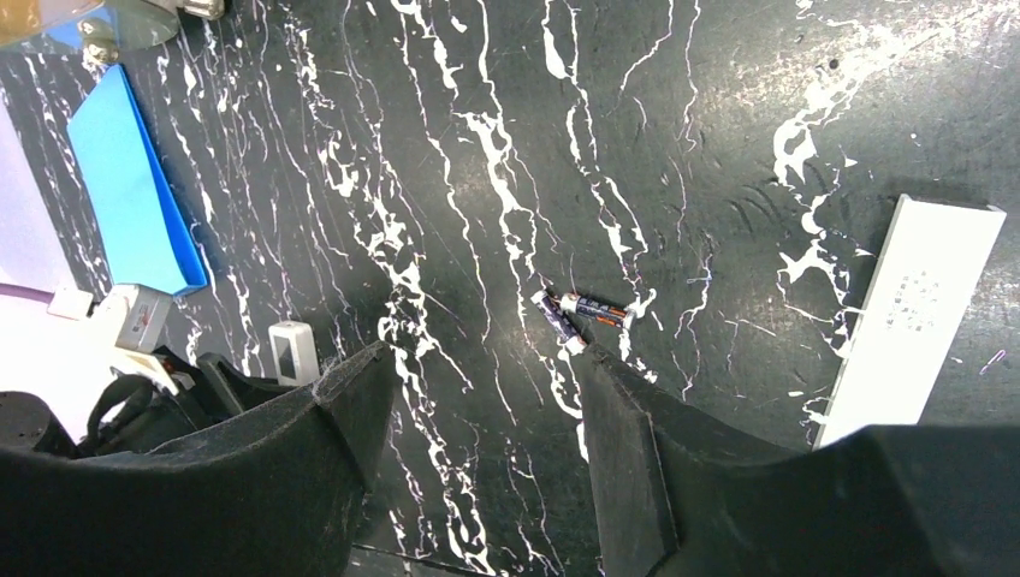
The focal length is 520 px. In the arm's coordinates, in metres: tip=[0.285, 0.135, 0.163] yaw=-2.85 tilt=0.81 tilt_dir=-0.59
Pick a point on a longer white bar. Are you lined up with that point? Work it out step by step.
Longer white bar: pixel (940, 239)
Where the gripper would land if lowered straight down: (653, 260)
Offset right in the image ≈ 0.112 m
Offset up in the image ≈ 0.025 m
Image right, in the arm's axes = (cos(yaw), sin(yaw)) = (cos(-2.85), sin(-2.85)) = (-0.958, -0.287)
Image up, in the arm's axes = (-sin(yaw), cos(yaw)) = (0.287, -0.958)
Move = offset right × image right + offset up × image up = 0.112 × (-0.958, -0.287) + 0.025 × (0.287, -0.958) = (-0.100, -0.056) m
Goal = tip + move = (0.285, 0.135) + (-0.100, -0.056) = (0.185, 0.079) m
Length of the move = √((-0.100)² + (-0.056)²) = 0.115 m
Lined up (within 0.02 m)? 0.115 ≥ 0.02, so no
